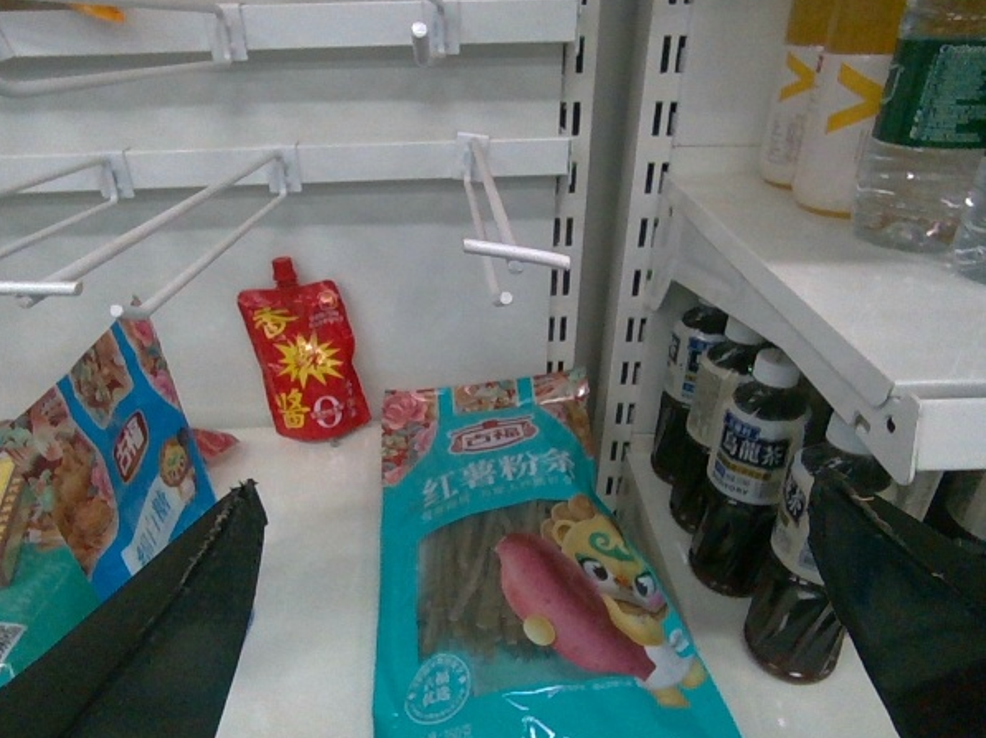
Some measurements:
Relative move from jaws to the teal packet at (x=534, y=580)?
You'd move 0.033 m right, 0.267 m down and 0.221 m forward.

